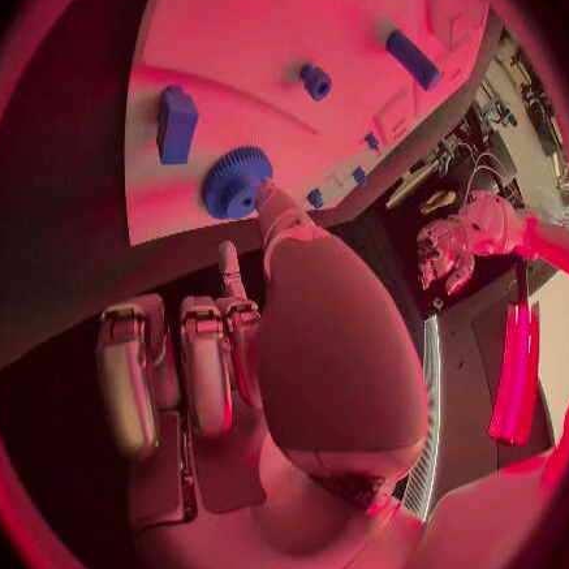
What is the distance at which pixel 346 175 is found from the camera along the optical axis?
10.52 inches

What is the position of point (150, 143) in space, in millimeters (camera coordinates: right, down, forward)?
(-71, -60, 65)

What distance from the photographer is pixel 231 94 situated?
2.74 inches

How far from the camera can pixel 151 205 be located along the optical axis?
0.098m

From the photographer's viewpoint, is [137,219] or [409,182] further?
[409,182]

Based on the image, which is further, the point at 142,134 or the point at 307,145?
the point at 307,145

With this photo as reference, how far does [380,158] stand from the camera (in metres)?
0.281

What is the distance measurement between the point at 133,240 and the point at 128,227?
1.2 centimetres

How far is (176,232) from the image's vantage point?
5.50 inches

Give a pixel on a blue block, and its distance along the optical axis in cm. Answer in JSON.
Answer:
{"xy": [175, 123], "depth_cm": 4.8}

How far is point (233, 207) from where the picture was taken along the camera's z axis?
0.130 m

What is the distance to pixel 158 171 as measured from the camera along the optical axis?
82 mm

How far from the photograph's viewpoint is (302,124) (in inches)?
4.60

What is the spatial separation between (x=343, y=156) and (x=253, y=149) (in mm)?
146

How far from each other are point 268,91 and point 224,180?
0.058m

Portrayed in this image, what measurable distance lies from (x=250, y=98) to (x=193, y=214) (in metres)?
0.093

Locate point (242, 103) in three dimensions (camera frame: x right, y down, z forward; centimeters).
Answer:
(-2.3, -8.3, 7.8)

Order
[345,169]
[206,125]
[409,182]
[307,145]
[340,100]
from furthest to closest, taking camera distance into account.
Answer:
[409,182] > [345,169] > [307,145] > [340,100] > [206,125]
